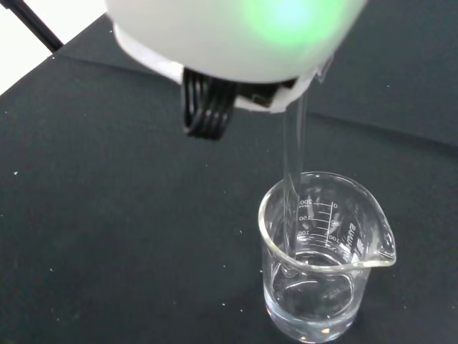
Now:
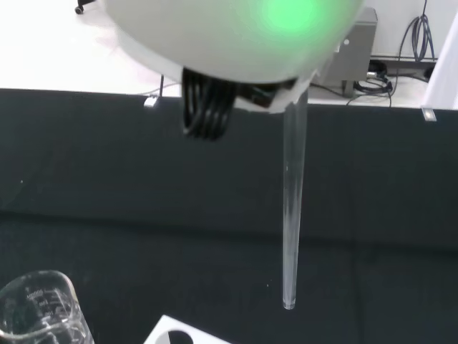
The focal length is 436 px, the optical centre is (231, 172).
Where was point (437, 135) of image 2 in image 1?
out of view
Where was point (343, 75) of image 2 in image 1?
out of view
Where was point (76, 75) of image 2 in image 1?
out of view
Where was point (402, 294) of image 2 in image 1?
out of view
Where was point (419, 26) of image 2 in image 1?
out of view
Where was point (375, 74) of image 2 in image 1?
out of view
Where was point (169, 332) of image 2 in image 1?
out of view
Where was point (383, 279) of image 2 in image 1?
out of view
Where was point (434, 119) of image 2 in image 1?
out of view
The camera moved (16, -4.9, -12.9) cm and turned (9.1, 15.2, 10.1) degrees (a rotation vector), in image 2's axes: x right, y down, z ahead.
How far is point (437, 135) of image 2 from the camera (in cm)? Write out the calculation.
In image 1: out of view, so can't triangulate
Estimated depth ≈ 72.0 cm
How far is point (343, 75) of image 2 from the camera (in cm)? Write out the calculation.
In image 1: out of view, so can't triangulate
Estimated depth ≈ 226.2 cm
